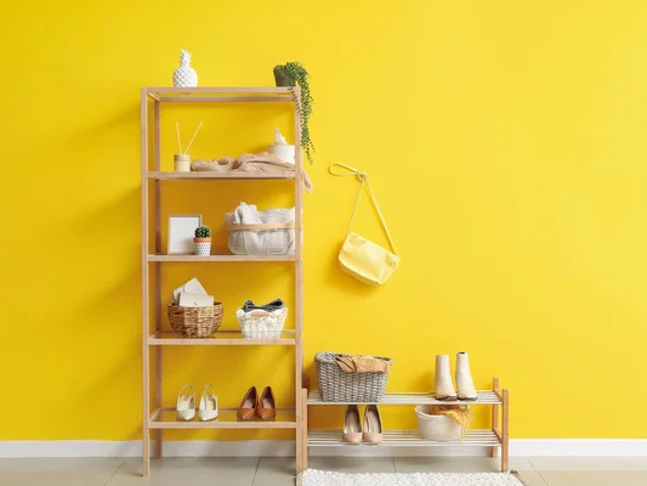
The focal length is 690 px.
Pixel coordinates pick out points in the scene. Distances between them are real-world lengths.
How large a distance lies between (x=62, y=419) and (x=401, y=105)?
231 centimetres

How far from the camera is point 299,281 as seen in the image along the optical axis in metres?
3.17

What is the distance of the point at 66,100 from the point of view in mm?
3442

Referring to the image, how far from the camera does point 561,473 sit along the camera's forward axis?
319cm

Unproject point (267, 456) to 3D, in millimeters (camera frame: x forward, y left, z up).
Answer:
(3437, 278, -1060)

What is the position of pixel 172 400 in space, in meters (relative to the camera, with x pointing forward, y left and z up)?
(3.49, 0.76, -0.79)

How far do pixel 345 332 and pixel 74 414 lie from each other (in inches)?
55.8

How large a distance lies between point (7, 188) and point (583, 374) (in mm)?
3022

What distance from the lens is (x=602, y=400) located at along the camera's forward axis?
344 centimetres

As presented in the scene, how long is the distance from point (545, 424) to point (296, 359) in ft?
4.36

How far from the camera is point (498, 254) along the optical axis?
344cm

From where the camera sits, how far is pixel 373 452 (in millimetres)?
3438

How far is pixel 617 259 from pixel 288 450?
1.90m

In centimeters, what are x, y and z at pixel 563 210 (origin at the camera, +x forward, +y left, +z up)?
(342, -120, 16)

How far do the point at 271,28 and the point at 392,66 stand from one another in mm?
630

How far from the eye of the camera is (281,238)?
10.3 ft

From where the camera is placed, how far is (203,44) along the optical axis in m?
3.43

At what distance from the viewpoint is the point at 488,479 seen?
306cm
